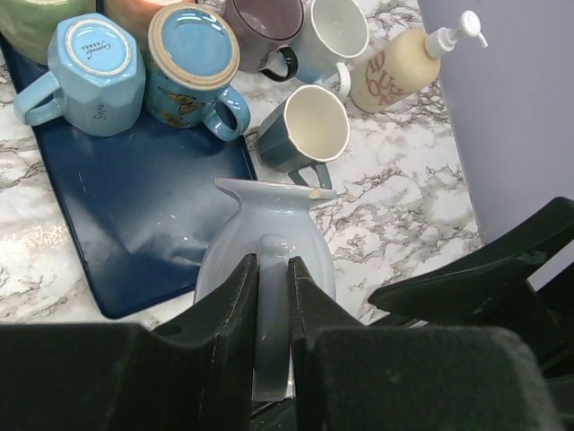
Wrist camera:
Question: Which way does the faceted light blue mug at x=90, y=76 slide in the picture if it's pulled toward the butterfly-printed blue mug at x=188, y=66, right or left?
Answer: right

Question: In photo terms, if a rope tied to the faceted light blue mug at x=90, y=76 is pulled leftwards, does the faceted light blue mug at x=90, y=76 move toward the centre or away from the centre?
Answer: away from the centre

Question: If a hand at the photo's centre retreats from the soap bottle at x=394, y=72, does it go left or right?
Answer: left

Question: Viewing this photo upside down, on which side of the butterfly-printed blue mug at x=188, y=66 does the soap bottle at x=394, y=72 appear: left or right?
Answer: left

